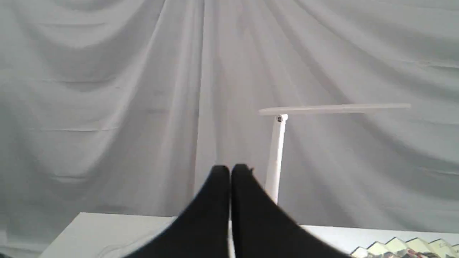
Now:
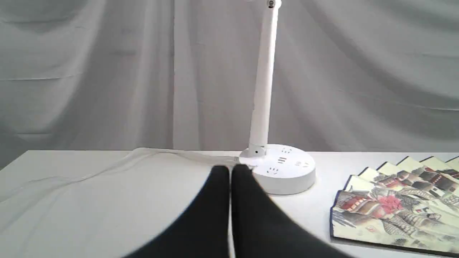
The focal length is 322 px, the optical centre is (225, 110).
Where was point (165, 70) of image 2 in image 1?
[190, 127]
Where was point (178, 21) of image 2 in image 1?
[203, 85]
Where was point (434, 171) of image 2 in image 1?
[415, 253]
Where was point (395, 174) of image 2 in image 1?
[382, 254]
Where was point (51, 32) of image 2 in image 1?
[94, 91]
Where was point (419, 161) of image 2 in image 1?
[405, 241]
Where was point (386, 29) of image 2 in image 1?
[392, 97]
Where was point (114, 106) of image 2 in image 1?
[143, 158]
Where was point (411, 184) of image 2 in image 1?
out of view
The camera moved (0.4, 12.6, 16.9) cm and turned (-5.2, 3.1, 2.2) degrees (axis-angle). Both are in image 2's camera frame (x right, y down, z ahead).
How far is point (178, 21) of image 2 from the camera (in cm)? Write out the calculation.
Match in image 1: (203, 85)
Lens distortion: small
Corrected for the turn = (203, 85) rotated by (5.2, -3.1, -2.2) degrees = (184, 56)
Shift in y = 56 − 21 = 35 px
Pixels from centre = 56 − 110 = -54 px
Depth = (focal length × move down − pixels from centre × move ahead) / shift = (322 × 12.6 − (-54) × 16.9) / 35 = (4057.2 − (-912.6)) / 35 = 4969.8 / 35 = 142.0 cm
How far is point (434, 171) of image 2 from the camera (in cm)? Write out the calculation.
Match in image 1: (415, 253)
Lens distortion: small
Corrected for the turn = (415, 253) rotated by (5.2, -3.1, -2.2) degrees = (391, 209)
Shift in x = 391 − 434 = -43 px
Pixels from centre = 391 − 225 = 166 px
Depth = (focal length × move right − pixels from centre × move ahead) / shift = (322 × 0.4 − 166 × 16.9) / (-43) = (128.8 − 2805.4) / (-43) = -2676.6 / (-43) = 62.2 cm
